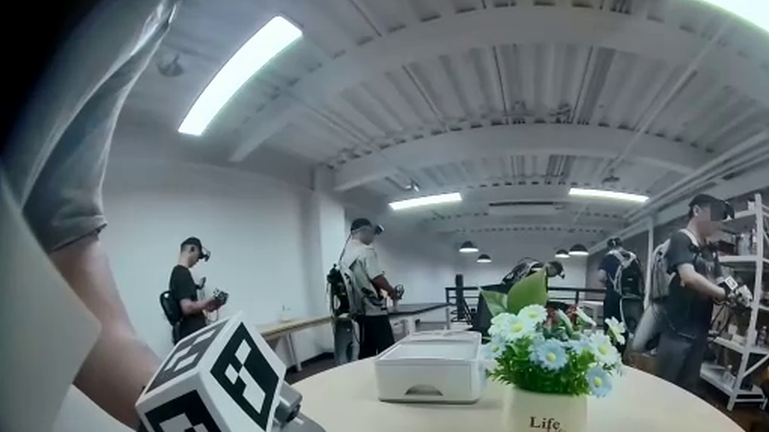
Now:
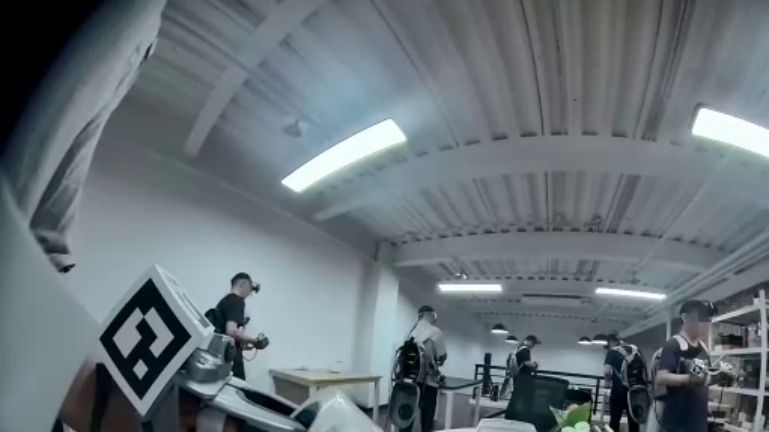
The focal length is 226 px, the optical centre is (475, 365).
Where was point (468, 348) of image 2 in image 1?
[437, 272]
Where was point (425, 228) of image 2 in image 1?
[361, 140]
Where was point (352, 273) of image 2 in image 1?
[289, 209]
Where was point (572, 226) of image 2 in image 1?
[536, 117]
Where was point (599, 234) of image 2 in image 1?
[569, 125]
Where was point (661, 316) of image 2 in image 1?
[643, 223]
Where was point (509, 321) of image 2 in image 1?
[478, 238]
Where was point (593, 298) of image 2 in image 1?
[568, 203]
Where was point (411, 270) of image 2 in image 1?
[355, 192]
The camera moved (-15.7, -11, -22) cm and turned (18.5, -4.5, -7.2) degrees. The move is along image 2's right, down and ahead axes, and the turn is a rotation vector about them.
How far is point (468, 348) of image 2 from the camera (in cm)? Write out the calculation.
Match in image 1: (437, 272)
Lens distortion: small
With the camera's turn undone = (437, 272) rotated by (-18.5, 4.5, 7.2) degrees = (464, 347)
Disparity in x = 464 − 468 = -4 px, too small to triangulate
Estimated depth ≈ 533.7 cm
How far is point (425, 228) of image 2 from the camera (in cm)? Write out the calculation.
Match in image 1: (361, 140)
Lens distortion: too large to triangulate
Estimated depth ≈ 309.7 cm
